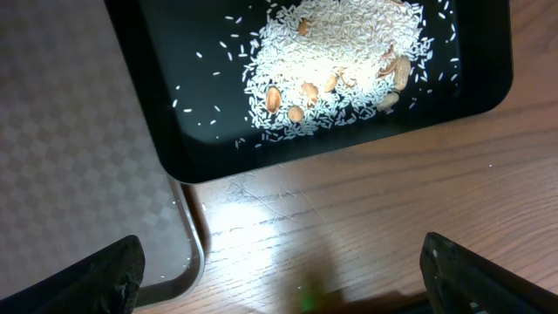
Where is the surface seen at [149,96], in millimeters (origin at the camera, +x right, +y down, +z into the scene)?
(-98, -46, 217)

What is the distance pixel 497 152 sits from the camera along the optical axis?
0.264 m

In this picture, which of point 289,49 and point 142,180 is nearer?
point 289,49

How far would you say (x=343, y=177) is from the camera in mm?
264

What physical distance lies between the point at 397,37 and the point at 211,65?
156 millimetres

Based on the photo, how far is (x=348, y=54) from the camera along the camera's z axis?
0.234 metres

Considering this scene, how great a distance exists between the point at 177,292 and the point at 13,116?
0.212 metres

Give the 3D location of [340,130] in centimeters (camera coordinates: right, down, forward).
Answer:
(5.6, -2.2, 24.9)

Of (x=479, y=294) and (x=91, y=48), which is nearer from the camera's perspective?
(x=479, y=294)

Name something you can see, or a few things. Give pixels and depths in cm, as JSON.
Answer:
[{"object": "black tray", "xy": [201, 140], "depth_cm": 24.9}, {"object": "rice-like crumbs", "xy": [331, 61], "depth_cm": 23.6}]

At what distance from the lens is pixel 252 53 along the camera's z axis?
0.768 feet

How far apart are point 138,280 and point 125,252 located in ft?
0.054

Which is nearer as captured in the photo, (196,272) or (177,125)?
(177,125)

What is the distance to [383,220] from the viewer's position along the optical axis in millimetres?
275

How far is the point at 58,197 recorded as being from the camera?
0.839ft

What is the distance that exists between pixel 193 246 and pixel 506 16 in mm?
314

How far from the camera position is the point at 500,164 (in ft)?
0.876

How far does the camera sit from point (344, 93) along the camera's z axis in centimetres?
24.3
